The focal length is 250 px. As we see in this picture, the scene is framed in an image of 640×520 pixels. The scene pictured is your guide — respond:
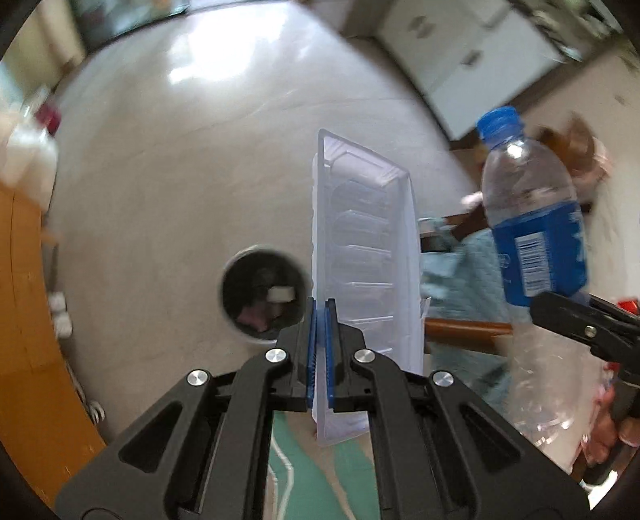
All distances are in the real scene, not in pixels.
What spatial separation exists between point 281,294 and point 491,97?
1177mm

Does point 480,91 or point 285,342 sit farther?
point 480,91

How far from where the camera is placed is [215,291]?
2.351 ft

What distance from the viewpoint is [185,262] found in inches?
27.70

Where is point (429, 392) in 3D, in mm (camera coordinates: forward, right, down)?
(64, 34, 42)

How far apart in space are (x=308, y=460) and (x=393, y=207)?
2.842 ft

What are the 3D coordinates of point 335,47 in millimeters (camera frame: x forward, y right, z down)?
(1029, 89, -1215)

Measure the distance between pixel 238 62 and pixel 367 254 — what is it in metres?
1.26

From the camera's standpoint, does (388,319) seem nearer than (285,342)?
No

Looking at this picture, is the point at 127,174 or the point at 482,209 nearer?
the point at 482,209

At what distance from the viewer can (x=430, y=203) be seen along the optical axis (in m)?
0.99

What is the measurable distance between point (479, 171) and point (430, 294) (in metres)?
1.04

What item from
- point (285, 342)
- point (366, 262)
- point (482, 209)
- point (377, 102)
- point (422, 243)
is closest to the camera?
point (285, 342)

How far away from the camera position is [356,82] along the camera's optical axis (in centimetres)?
100.3

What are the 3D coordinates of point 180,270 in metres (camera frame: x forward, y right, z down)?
(0.695, -0.442, 0.037)

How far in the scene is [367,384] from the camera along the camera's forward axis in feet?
0.23

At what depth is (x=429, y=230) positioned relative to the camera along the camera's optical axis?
54.6 centimetres

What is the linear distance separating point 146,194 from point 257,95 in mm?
609

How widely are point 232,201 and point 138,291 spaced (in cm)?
44.2

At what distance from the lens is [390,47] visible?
104.2cm

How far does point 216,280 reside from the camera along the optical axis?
72.3cm

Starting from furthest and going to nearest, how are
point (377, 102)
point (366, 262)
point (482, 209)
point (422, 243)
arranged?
point (377, 102), point (422, 243), point (482, 209), point (366, 262)

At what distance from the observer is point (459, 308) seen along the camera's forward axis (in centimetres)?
49.4
